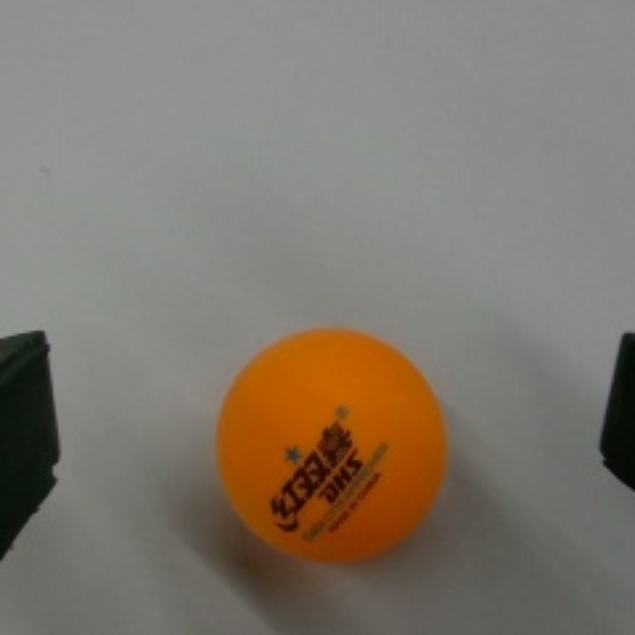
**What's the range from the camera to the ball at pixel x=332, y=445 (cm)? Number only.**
8.2

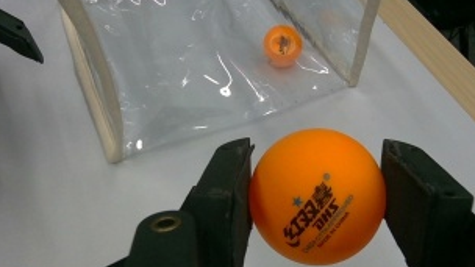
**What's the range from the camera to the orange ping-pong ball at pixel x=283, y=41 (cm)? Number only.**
33.3

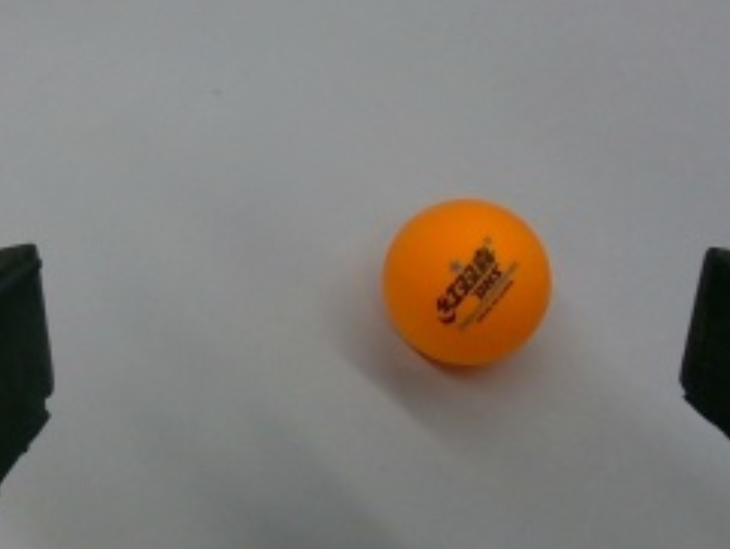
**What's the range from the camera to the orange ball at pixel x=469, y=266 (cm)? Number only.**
14.1

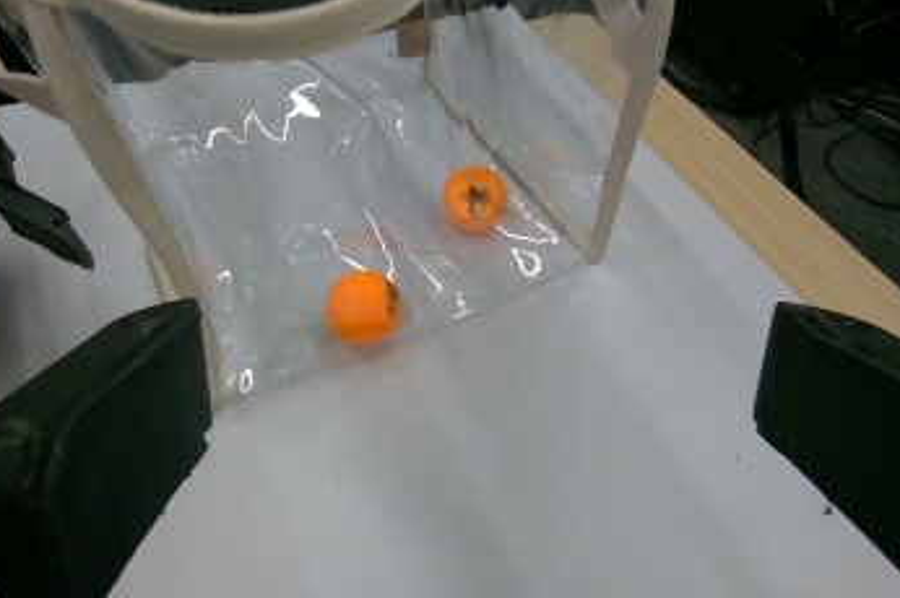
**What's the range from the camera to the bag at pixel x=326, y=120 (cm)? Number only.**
39.7

